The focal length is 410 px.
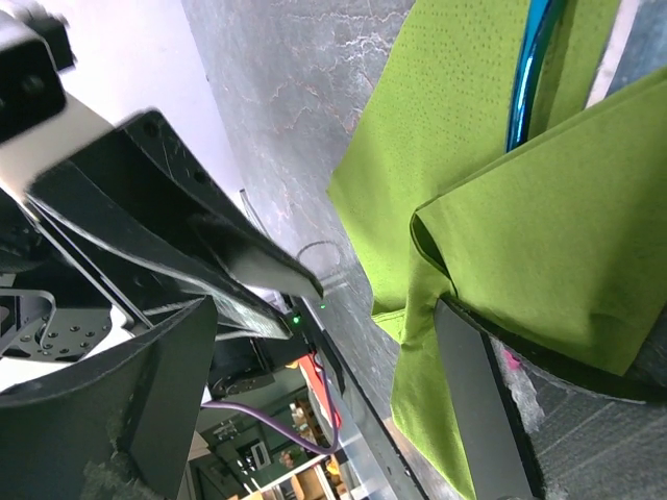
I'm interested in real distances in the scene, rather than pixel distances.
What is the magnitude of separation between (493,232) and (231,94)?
37.2 centimetres

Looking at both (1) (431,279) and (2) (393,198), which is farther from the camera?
(2) (393,198)

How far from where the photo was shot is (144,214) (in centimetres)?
19.6

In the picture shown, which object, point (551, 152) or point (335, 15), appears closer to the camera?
point (551, 152)

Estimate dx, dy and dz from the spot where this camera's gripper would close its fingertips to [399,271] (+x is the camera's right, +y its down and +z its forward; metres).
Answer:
(0.033, -0.011, 0.036)

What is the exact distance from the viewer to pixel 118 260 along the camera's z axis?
19.1 cm

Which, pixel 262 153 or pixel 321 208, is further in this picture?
pixel 262 153

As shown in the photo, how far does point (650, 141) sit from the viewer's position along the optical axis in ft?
0.197

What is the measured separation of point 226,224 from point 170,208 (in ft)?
0.115

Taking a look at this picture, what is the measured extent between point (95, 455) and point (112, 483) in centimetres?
1.0

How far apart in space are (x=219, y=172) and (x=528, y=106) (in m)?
0.674

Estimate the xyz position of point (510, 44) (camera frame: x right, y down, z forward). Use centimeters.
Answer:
(3.6, -4.2, 8.2)

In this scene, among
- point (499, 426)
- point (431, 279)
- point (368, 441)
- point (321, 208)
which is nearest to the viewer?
point (499, 426)

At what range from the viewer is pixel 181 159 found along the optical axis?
0.197m

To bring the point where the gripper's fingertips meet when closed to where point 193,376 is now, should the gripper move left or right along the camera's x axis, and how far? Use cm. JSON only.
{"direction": "left", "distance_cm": 4.0}

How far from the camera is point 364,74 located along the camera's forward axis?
143mm

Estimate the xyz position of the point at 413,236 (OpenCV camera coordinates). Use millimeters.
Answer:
(26, -4, 130)

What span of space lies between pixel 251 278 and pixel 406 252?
0.083 metres

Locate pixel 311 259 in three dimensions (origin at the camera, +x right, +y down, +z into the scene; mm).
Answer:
(-19, 8, 372)

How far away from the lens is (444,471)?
0.151 m

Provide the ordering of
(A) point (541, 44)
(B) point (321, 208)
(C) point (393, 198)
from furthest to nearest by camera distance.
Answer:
(B) point (321, 208)
(C) point (393, 198)
(A) point (541, 44)

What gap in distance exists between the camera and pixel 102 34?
518 mm

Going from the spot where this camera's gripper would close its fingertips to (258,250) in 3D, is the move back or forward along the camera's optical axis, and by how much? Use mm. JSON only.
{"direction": "forward", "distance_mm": 38}

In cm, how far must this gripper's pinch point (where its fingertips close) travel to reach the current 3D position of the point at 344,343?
25.1

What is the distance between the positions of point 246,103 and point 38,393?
329 millimetres

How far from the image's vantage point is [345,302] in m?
0.315

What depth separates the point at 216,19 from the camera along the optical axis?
0.334 meters
